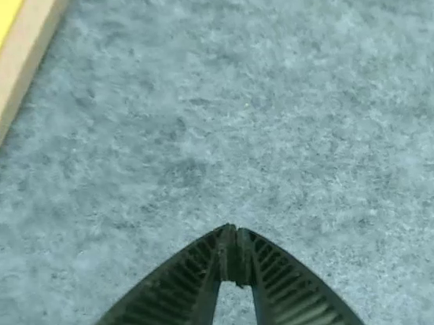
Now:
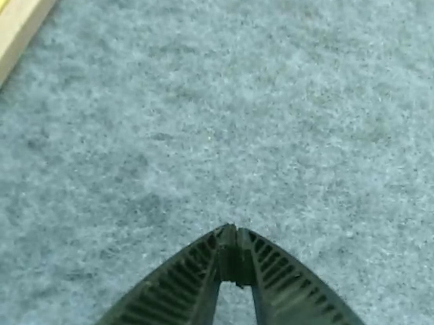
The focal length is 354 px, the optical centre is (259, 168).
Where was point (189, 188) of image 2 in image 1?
[223, 153]
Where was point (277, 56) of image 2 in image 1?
[327, 16]
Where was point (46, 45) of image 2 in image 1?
out of view
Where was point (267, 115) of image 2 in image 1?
[307, 84]
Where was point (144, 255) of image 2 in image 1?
[180, 212]
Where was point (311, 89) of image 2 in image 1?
[358, 57]
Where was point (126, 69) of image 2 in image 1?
[168, 27]
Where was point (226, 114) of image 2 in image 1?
[265, 80]
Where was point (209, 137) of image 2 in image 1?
[246, 104]
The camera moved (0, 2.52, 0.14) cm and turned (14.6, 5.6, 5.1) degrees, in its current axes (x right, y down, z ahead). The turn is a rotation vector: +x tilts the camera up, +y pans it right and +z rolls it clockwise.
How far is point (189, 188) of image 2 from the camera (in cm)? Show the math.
In image 1: (223, 153)
Lens distortion: small
With the camera's turn undone = (223, 153) rotated by (-14.6, -5.6, -5.1) degrees = (189, 250)
Disparity in y = 250 - 188 = 62 px
Pixels from centre = 250 - 168 = 82 px
Depth = (focal length · move down - pixels from centre · move ahead) / disparity = (354 · 2.52 - 82 · 0.14) / 62 = (892.08 - 11.48) / 62 = 880.6 / 62 = 14.2 cm
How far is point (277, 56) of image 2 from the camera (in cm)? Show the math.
In image 1: (327, 16)
Lens distortion: small
With the camera's turn undone = (327, 16) rotated by (-14.6, -5.6, -5.1) degrees = (279, 112)
Disparity in y = 112 - 56 = 56 px
Pixels from centre = 112 - 168 = -56 px
Depth = (focal length · move down - pixels from centre · move ahead) / disparity = (354 · 2.52 - (-56) · 0.14) / 56 = (892.08 - (-7.84)) / 56 = 899.92 / 56 = 16.1 cm
